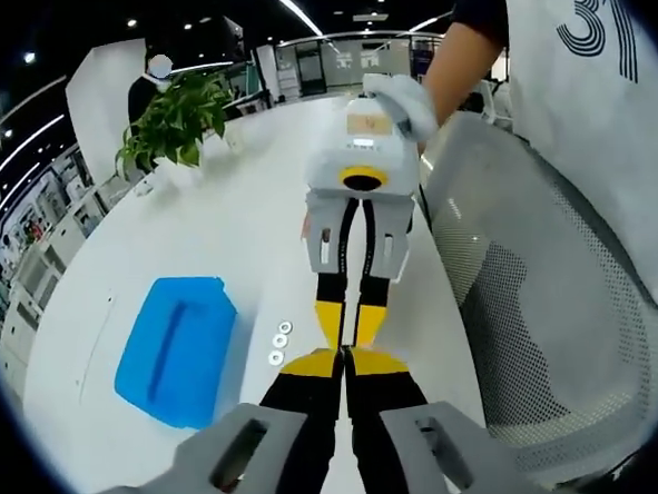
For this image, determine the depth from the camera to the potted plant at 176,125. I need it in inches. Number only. 16.9
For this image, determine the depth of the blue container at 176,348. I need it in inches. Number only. 9.1
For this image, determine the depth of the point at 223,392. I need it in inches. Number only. 7.5
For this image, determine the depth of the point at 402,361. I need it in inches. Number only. 7.7
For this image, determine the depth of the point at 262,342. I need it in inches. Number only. 9.2
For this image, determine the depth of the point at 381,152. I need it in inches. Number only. 4.5
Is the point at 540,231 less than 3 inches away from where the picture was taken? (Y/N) N
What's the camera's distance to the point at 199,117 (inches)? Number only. 20.0
